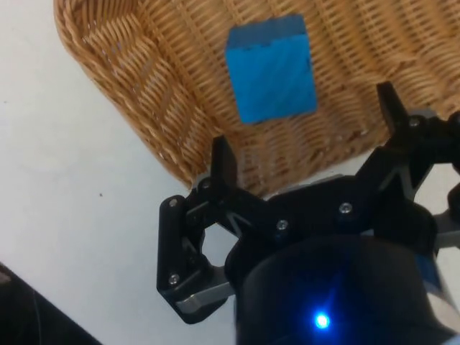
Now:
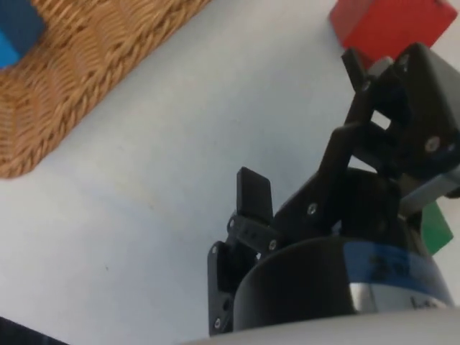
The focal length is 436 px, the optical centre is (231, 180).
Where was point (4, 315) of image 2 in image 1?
[92, 337]
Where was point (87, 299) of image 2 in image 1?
[186, 337]
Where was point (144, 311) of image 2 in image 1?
out of view
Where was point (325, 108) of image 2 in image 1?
out of view
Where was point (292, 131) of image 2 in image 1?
out of view
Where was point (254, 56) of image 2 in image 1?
out of view
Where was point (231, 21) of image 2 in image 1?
out of view
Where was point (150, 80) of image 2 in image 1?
hidden
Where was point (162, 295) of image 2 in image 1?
out of view
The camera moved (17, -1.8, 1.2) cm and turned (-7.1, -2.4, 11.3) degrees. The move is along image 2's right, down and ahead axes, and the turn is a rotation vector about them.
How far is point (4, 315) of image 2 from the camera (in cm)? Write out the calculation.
Match in image 1: (92, 337)
Lens distortion: small
Corrected for the turn = (92, 337) rotated by (7.1, 2.4, -11.3) degrees = (143, 298)
Shift in x = 143 - 4 = 139 px
Pixels from centre = 143 - 231 = -88 px
Depth = (focal length * move right - pixels from centre * move ahead) / shift = (436 * 17 - (-88) * 1.2) / 139 = (7412 - (-105.6)) / 139 = 7517.6 / 139 = 54.1 cm
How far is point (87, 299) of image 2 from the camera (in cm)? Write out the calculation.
Match in image 1: (186, 337)
Lens distortion: small
Corrected for the turn = (186, 337) rotated by (7.1, 2.4, -11.3) degrees = (231, 282)
Shift in x = 231 - 87 = 144 px
Pixels from centre = 231 - 231 = 0 px
Depth = (focal length * move right - pixels from centre * move ahead) / shift = (436 * 17 - 0 * 1.2) / 144 = (7412 - 0) / 144 = 7412 / 144 = 51.5 cm
